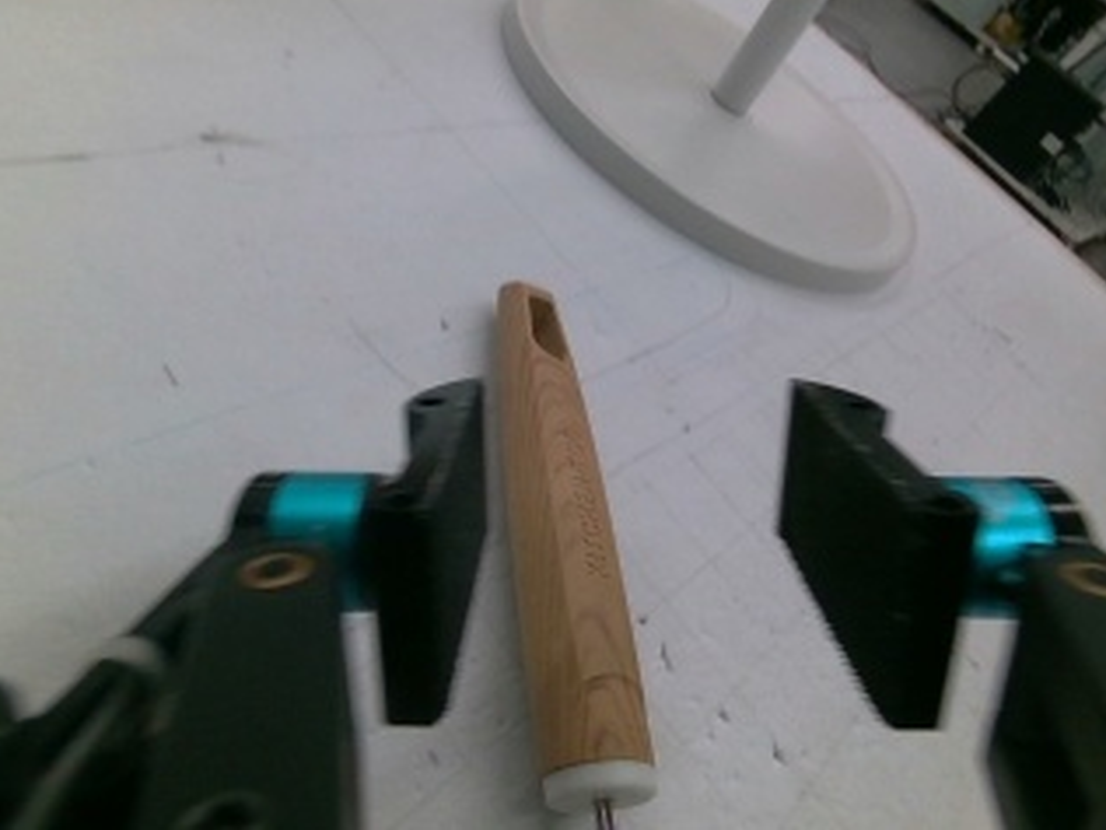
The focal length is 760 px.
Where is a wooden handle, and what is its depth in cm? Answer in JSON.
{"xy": [582, 663], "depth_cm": 13.0}
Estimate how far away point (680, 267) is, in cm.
26.0
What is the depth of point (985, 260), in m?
0.41
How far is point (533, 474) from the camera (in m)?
0.16
